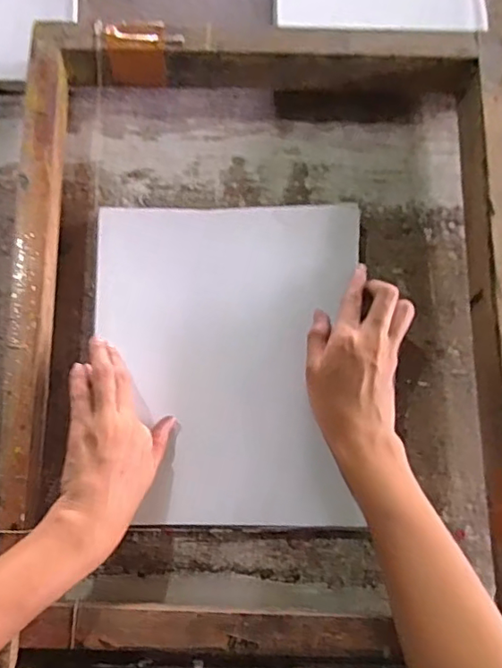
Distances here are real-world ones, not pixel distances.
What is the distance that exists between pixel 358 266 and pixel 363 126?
15.3 cm

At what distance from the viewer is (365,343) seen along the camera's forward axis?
1.421 feet

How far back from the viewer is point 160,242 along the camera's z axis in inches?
19.13

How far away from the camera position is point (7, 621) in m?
0.285

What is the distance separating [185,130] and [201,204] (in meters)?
0.075

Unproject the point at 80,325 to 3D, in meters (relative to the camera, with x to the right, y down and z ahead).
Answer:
(-0.147, -0.004, 0.463)

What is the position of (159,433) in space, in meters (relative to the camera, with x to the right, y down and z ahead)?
(-0.072, 0.079, 0.415)

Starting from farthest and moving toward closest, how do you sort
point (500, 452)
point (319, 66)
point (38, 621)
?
point (319, 66) > point (500, 452) > point (38, 621)

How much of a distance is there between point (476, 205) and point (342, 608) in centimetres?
34.3

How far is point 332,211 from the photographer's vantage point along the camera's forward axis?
511mm

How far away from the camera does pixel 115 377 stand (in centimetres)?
39.5

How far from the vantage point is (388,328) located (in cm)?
44.6

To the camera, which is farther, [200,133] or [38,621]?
[200,133]

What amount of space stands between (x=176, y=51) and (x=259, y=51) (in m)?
0.070

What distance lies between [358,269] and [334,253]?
2.6 cm

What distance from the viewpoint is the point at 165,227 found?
489mm

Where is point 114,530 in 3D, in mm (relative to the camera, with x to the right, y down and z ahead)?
(-92, 134, 348)

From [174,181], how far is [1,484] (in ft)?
1.014

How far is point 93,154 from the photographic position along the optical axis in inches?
20.67

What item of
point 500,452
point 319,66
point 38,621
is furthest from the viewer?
point 319,66

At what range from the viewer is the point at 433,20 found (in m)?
0.626

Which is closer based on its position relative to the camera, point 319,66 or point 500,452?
point 500,452
